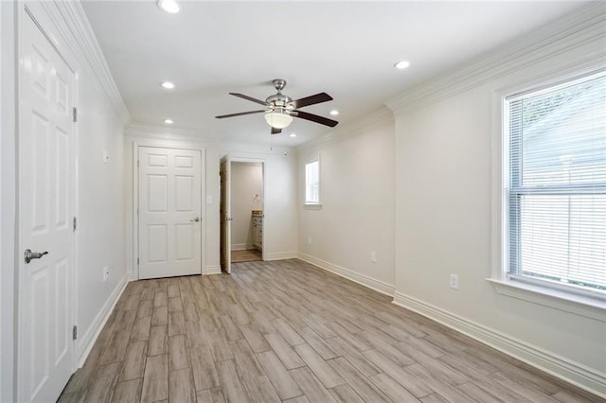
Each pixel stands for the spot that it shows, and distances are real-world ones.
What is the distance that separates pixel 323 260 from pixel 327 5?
166 inches

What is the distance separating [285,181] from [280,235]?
1169mm

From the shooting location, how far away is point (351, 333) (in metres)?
2.63

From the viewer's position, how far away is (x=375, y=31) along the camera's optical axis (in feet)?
6.77

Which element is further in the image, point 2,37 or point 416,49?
point 416,49

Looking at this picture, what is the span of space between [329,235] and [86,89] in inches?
153

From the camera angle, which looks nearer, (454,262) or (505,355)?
(505,355)

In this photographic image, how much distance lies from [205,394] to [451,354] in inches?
73.4

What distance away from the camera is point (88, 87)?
2379 mm

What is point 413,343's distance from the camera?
2.43m

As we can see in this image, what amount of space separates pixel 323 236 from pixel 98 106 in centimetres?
381

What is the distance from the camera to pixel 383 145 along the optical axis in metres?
3.84

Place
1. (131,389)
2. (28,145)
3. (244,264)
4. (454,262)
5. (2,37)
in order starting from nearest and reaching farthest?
(2,37) → (28,145) → (131,389) → (454,262) → (244,264)

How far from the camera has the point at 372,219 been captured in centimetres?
406

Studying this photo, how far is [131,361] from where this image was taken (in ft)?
7.06

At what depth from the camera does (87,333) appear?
2.32 meters

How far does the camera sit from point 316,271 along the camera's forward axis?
5.09 m

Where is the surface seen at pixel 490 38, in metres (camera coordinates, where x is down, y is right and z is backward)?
(-1.25, 1.44, -2.16)

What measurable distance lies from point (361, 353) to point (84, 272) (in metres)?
2.31

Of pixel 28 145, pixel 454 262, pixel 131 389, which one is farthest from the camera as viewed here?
pixel 454 262

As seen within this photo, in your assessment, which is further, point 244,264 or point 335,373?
point 244,264

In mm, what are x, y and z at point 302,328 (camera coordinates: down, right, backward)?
(1236, -5, -2736)

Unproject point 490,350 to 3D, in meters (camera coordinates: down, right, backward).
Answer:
(1.22, 1.54, -2.32)
